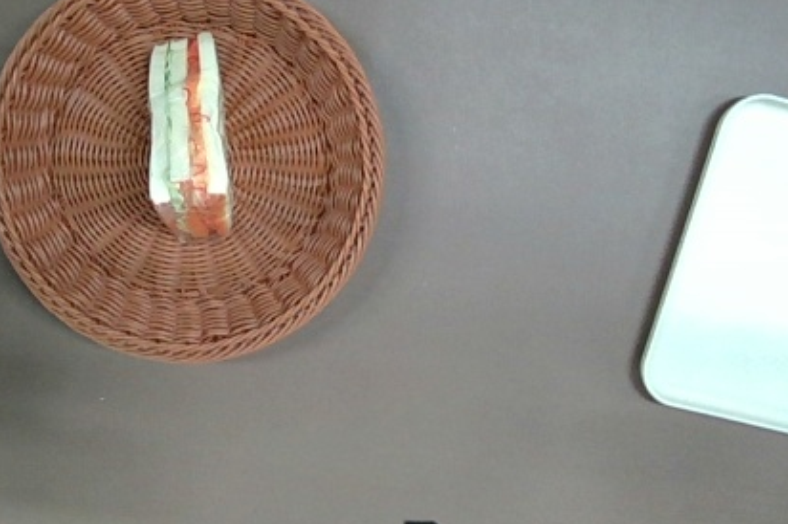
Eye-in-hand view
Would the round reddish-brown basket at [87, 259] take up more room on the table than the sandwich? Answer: yes
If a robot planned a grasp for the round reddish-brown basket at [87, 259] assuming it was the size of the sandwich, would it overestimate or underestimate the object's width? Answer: underestimate
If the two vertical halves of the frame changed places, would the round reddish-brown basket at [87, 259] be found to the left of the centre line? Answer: no
